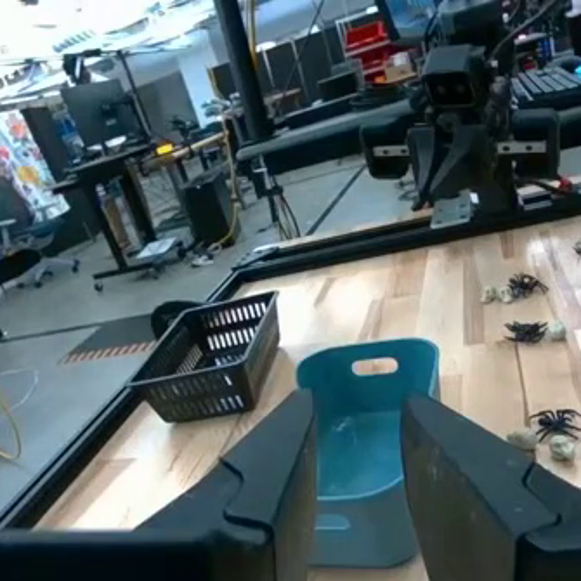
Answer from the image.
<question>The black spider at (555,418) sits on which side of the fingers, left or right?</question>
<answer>Right.</answer>
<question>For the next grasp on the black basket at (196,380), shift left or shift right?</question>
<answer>Left.</answer>
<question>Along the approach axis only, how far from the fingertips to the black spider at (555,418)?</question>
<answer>215 mm.</answer>
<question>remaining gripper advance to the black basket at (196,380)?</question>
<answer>320 mm.</answer>
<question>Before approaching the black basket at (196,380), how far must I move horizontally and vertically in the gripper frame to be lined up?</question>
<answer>Left by 103 mm, down by 151 mm.</answer>
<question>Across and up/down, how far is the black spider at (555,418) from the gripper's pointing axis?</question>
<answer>Right by 145 mm, down by 125 mm.</answer>
